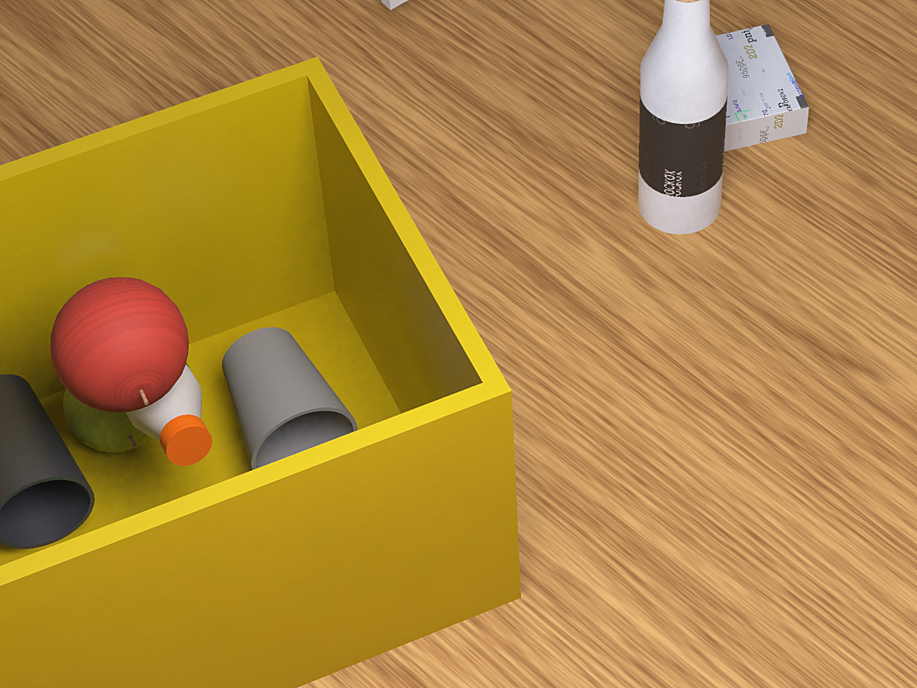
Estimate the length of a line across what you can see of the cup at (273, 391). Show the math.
Actual size ≈ 6.1 cm
Edges: (233, 407), (321, 374)
Size in pixels = sqrt((321 - 233)^2 + (407 - 374)^2) = 94 px
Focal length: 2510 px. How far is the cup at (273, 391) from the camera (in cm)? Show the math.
Distance = focal length * actual size / size in pixels = 2510 * 6.1 / 94 = 162.9 cm
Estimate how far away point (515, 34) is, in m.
1.93
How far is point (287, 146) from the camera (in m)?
1.65
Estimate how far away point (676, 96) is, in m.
1.69
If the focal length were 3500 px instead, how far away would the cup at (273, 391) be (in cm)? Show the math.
Distance = focal length * actual size / size in pixels = 3500 * 6.1 / 94 = 227.1 cm
